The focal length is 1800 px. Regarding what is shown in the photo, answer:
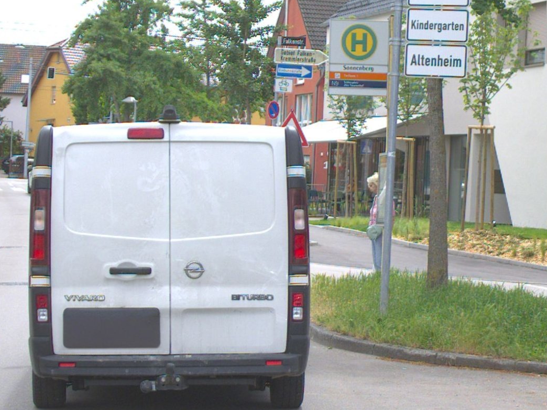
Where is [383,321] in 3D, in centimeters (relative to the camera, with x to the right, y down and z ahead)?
(103, 108, 1683)

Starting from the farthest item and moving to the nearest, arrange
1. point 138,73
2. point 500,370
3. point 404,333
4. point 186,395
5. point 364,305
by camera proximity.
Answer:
point 138,73 > point 364,305 > point 404,333 > point 500,370 > point 186,395

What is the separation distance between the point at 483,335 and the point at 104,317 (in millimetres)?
5387

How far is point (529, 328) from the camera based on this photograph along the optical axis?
16.0 metres

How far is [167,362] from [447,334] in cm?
510

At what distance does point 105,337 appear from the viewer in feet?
36.3

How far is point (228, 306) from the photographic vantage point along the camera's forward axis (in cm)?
1115

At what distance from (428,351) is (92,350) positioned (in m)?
5.39

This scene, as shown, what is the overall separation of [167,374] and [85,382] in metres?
0.50

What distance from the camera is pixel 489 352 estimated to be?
15.5m

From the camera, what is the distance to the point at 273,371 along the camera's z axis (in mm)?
11030

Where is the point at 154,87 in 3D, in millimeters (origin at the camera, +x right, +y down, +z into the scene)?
(-5237, -5146, 78891)

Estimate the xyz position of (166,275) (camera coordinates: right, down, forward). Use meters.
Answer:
(-0.66, 0.43, 11.12)

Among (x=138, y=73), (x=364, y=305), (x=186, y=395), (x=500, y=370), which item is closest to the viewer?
(x=186, y=395)

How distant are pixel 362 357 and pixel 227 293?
5.12m

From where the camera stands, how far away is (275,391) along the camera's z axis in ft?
38.6

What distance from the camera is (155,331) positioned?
11.1m

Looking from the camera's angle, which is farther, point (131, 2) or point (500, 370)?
point (131, 2)

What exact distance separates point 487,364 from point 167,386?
486 cm

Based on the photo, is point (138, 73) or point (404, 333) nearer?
point (404, 333)

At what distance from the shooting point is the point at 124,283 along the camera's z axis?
11.1 meters

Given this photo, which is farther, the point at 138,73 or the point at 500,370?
the point at 138,73

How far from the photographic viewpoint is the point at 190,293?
1105 centimetres
